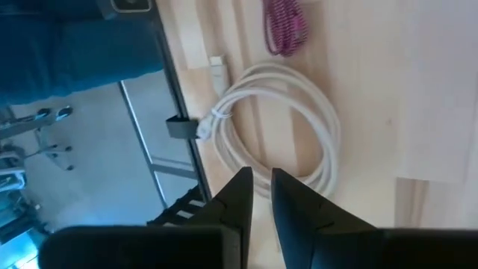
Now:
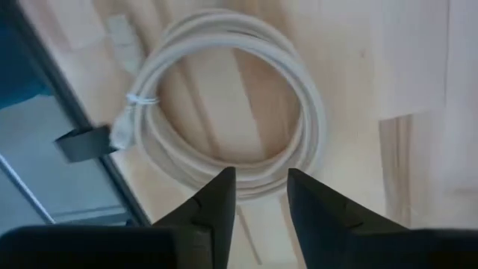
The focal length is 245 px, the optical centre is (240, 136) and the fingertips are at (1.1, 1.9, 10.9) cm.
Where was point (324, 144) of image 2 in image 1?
[336, 181]
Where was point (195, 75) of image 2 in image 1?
[259, 106]
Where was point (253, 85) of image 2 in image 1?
[298, 125]
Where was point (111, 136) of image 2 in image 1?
[198, 129]
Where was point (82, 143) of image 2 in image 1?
[180, 128]
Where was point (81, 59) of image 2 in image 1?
[191, 76]
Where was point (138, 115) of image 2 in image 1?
[215, 122]
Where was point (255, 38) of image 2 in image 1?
[299, 101]
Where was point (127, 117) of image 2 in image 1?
[209, 121]
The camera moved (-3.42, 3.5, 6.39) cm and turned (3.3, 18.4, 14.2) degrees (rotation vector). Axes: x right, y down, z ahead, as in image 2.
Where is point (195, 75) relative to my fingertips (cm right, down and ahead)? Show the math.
Match in image 1: (259, 106)
Lens distortion: small
With the camera's turn undone = (259, 106) rotated by (-3.3, -18.4, -14.2) degrees = (173, 126)
Disparity in y = 126 - 75 = 51 px
Pixels from centre = 126 - 136 = -10 px
Depth = (focal length * move down - pixels from centre * move ahead) / disparity = (245 * 3.5 - (-10) * 6.39) / 51 = (857.5 - (-63.9)) / 51 = 921.4 / 51 = 18.1 cm
Right of the camera = (x - centre x) * depth / focal length = (195 - 240) * 18.1 / 245 = -3.3 cm
Down from the camera = (y - centre y) * depth / focal length = (75 - 136) * 18.1 / 245 = -4.5 cm
Offset = (right, down, depth) - fingertips = (-3.3, -4.5, 18.1) - (1.1, 1.9, 10.9) = (-4.4, -6.4, 7.2) cm
Would closing now pinch that exact spot? no
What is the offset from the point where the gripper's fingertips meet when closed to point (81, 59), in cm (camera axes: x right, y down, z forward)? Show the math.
Match in image 1: (191, 76)
Lens distortion: small
With the camera's turn undone = (191, 76) rotated by (-3.3, -18.4, -14.2) degrees = (88, 110)
Disparity in y = 110 - 59 = 51 px
Pixels from centre = 110 - 136 = -26 px
Depth = (focal length * move down - pixels from centre * move ahead) / disparity = (245 * 3.5 - (-26) * 6.39) / 51 = (857.5 - (-166.14)) / 51 = 1023.64 / 51 = 20.1 cm
Right of the camera ≈ -13.2 cm
Down from the camera ≈ -6.4 cm
Offset = (right, down, depth) - fingertips = (-13.2, -6.4, 20.1) - (1.1, 1.9, 10.9) = (-14.3, -8.3, 9.2) cm
Would closing now pinch that exact spot? no
